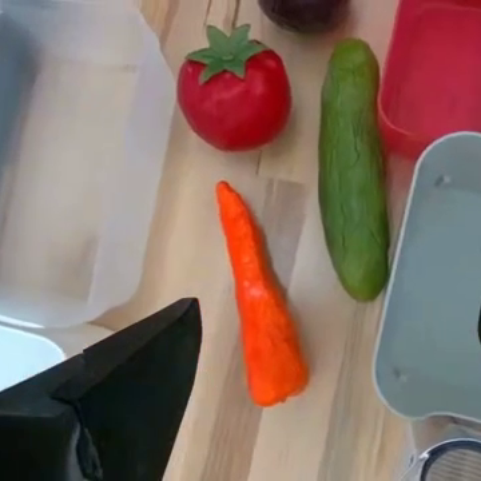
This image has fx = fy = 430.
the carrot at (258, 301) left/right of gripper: left
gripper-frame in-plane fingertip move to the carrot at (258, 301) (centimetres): left 3.6 / down 6.5
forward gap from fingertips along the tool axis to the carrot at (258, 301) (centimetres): 13.8
